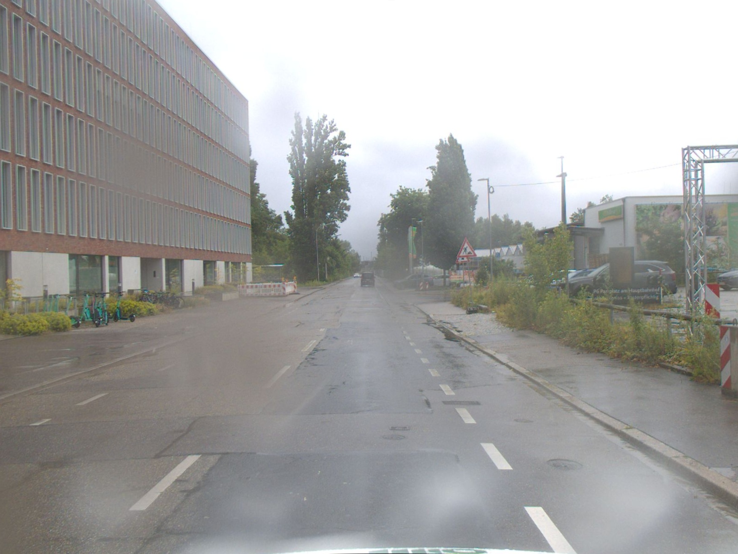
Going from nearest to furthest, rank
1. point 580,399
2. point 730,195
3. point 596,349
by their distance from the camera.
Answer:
point 580,399 → point 596,349 → point 730,195

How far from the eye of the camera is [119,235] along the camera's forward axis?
1894 inches

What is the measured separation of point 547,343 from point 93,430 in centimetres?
1123

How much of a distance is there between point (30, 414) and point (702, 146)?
1175cm

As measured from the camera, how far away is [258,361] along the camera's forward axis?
1546 cm

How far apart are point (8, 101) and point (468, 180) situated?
46.9 m

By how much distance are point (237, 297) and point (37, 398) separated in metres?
50.0

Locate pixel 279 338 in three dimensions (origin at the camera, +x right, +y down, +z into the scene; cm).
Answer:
(-258, 169, 2173)

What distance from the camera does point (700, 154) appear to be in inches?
534

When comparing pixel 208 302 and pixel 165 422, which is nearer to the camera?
pixel 165 422

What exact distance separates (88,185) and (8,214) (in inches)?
367

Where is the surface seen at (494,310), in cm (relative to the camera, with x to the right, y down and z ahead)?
(509, 130, 3007)

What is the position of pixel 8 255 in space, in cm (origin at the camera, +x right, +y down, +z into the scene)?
(-1662, -95, 3479)

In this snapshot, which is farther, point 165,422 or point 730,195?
point 730,195

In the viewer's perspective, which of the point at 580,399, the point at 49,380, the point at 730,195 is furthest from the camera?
the point at 730,195

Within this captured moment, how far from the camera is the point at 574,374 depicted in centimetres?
1159

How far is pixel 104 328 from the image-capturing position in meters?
28.2

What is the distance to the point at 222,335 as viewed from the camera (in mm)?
23824

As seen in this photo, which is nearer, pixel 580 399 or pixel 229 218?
pixel 580 399

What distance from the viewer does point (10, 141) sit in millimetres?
34764

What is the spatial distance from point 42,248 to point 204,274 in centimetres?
3122

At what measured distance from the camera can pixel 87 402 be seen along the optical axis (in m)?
10.6

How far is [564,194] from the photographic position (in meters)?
24.3
